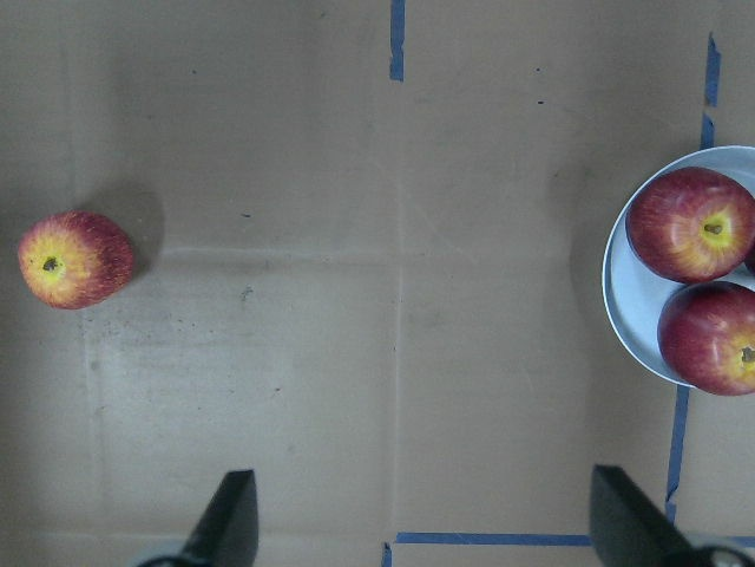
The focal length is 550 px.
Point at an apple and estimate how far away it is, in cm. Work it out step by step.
Location: (74, 254)
Edges: (60, 212), (91, 304)
Span in the image = sqrt((91 - 60)**2 + (304 - 212)**2) = 97 px
Actual span ~ 6.6 cm
Depth = focal length * actual span / span in the image = 550 * 6.6 / 97 = 37.4 cm
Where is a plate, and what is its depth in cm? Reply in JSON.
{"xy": [635, 294], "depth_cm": 42.1}
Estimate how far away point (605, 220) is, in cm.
42.1
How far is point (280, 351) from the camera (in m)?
0.44
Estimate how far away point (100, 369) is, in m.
0.44
